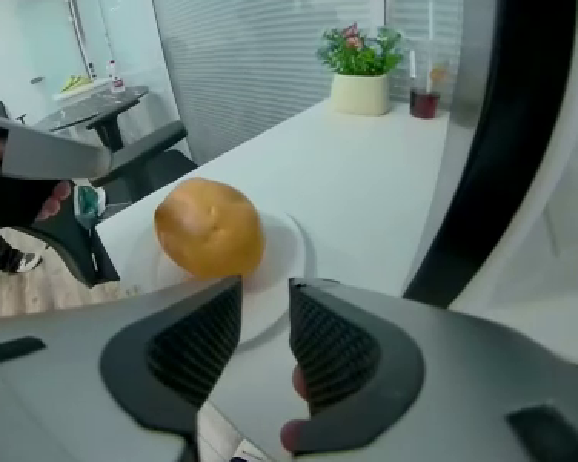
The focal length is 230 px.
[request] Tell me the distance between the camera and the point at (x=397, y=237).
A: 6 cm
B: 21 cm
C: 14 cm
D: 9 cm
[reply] B
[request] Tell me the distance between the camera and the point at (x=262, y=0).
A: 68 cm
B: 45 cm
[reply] B
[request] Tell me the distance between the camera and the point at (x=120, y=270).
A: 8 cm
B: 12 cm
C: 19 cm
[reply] C
